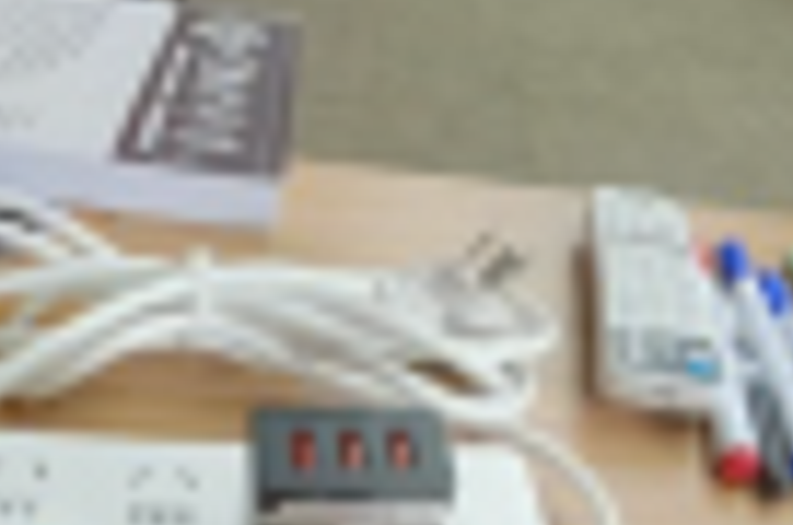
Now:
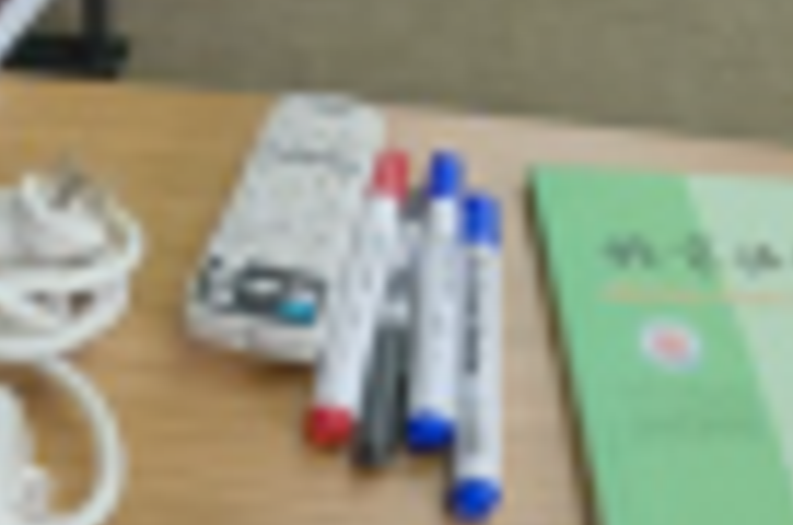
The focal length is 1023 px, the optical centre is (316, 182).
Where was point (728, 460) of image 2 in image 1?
out of view
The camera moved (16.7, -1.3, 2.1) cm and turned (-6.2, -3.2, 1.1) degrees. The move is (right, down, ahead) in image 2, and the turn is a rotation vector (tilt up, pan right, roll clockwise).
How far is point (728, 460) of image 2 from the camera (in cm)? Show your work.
In image 1: out of view, so can't triangulate
Depth by eye ≈ 30.9 cm
